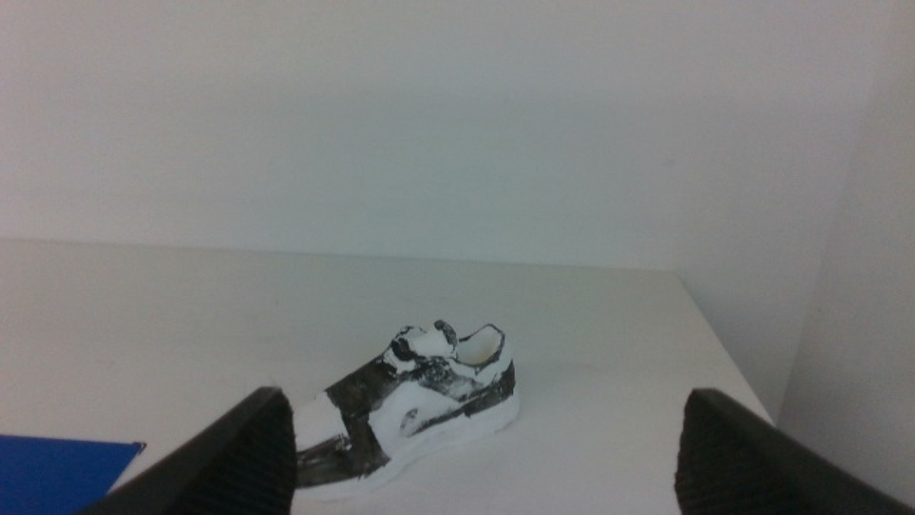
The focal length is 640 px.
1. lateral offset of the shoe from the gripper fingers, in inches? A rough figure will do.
Left 1 in.
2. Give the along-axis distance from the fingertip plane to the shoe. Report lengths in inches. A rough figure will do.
Around 8 in.
